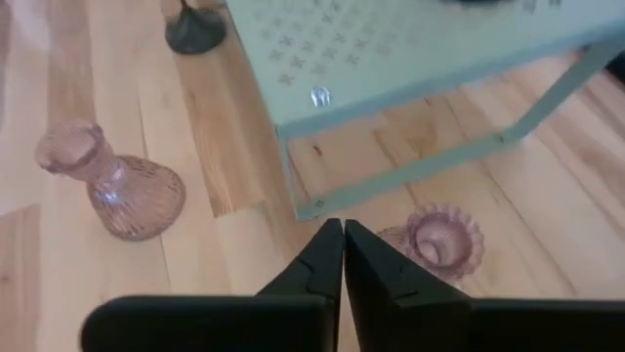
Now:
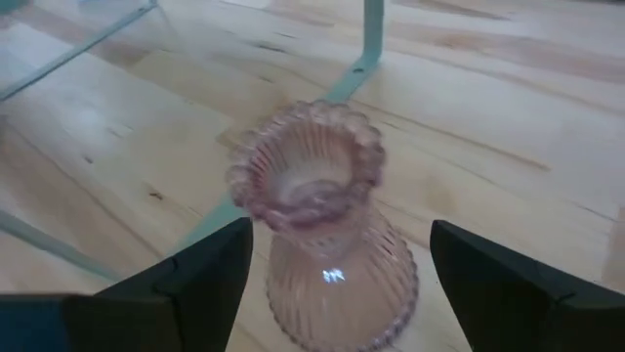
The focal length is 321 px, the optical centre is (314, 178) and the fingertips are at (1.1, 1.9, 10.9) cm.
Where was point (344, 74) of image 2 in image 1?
[487, 135]
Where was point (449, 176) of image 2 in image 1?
[509, 258]
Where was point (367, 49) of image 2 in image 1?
[519, 124]
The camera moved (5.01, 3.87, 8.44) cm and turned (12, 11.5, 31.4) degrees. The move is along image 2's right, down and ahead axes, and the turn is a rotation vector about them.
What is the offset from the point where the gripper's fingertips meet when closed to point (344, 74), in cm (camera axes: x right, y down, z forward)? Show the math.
In image 1: (487, 135)
Lens distortion: small
Without the rotation = (487, 135) rotated by (-12, -11.5, -31.4) degrees = (385, 141)
Shift in y = 141 - 74 = 67 px
Pixels from centre = 141 - 178 = -37 px
Depth = (focal length * move down - pixels from centre * move ahead) / shift = (321 * 3.87 - (-37) * 8.44) / 67 = (1242.27 - (-312.28)) / 67 = 1554.55 / 67 = 23.2 cm
Right of the camera = (x - centre x) * depth / focal length = (344 - 314) * 23.2 / 321 = 2.2 cm
Down from the camera = (y - centre y) * depth / focal length = (74 - 178) * 23.2 / 321 = -7.5 cm
Offset = (right, down, depth) - fingertips = (2.2, -7.5, 23.2) - (1.1, 1.9, 10.9) = (1.1, -9.4, 12.3) cm
If I closed now, would that point be between the fingertips? no
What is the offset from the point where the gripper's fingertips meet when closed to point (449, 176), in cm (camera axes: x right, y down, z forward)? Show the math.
In image 1: (509, 258)
Lens distortion: small
Without the rotation = (509, 258) rotated by (-12, -11.5, -31.4) degrees = (466, 225)
Shift in y = 225 - 176 = 49 px
Pixels from centre = 225 - 178 = 47 px
Depth = (focal length * move down - pixels from centre * move ahead) / shift = (321 * 3.87 - 47 * 8.44) / 49 = (1242.27 - 396.68) / 49 = 845.59 / 49 = 17.3 cm
Right of the camera = (x - centre x) * depth / focal length = (449 - 314) * 17.3 / 321 = 7.3 cm
Down from the camera = (y - centre y) * depth / focal length = (176 - 178) * 17.3 / 321 = -0.1 cm
Offset = (right, down, depth) - fingertips = (7.3, -0.1, 17.3) - (1.1, 1.9, 10.9) = (6.2, -2.0, 6.4) cm
If I closed now, would that point be between the fingertips? no
